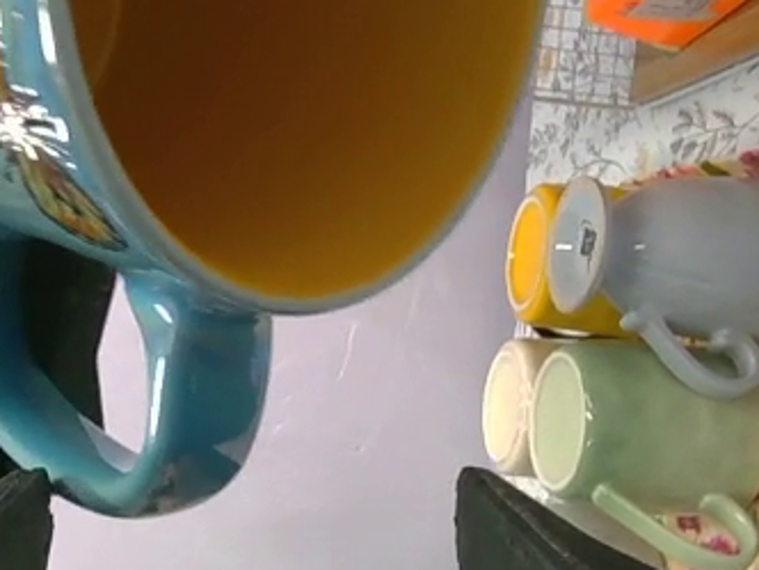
### Which way should the handle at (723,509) slide to get closer to the centre of the photo, left or right?
[1] left
[2] right
[1] left

### Because of the handle, which side of the frame is the safe lane, left or right?
[1] left
[2] right
[1] left

